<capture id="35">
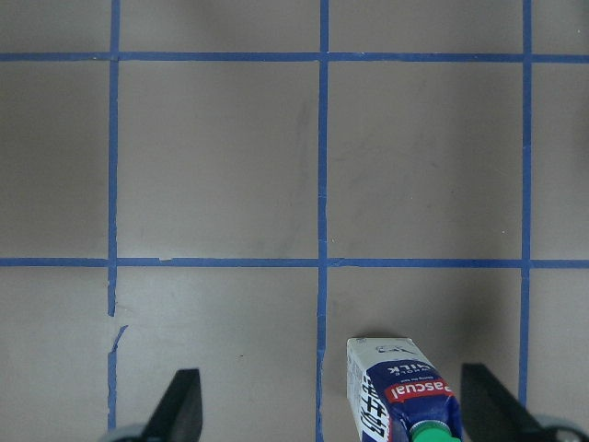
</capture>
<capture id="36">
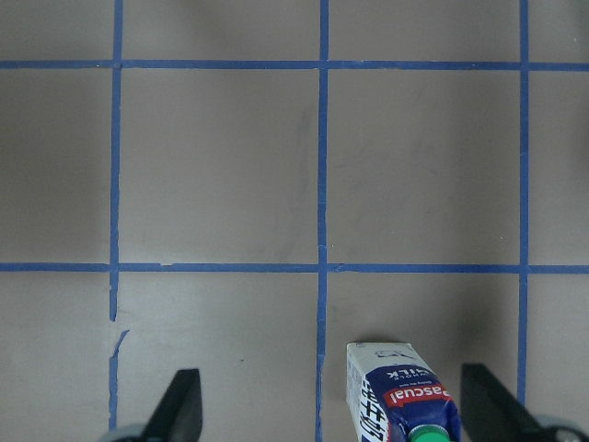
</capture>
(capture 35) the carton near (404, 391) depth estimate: 0.34 m
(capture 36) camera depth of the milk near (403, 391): 0.34 m
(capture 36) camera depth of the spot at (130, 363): 0.50 m
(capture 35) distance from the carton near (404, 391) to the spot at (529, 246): 0.27 m
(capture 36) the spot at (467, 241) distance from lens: 0.50 m
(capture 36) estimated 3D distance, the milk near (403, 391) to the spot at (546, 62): 0.42 m
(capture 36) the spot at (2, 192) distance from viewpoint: 0.50 m
